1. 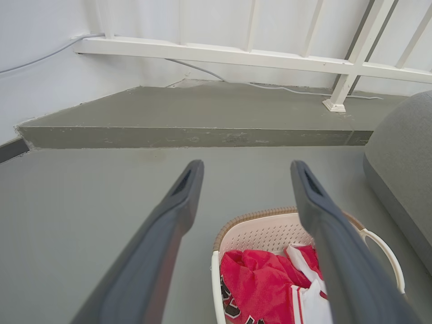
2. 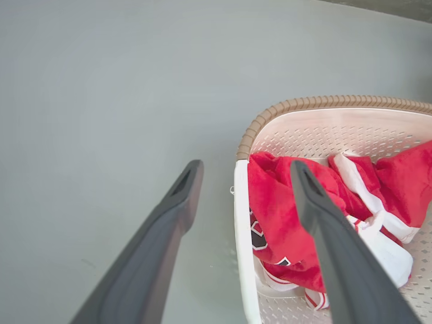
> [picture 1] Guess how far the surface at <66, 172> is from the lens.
roughly 23.3 inches
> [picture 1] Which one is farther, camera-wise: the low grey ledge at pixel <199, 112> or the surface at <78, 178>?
the low grey ledge at pixel <199, 112>
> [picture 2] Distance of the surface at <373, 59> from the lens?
roughly 15.5 inches
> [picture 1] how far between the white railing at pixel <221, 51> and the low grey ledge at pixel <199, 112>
roughly 7.6 inches
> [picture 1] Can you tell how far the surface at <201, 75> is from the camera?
roughly 34.9 inches
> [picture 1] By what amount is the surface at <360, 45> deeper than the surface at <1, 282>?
roughly 9.4 inches
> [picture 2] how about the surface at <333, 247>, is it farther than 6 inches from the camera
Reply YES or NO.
NO
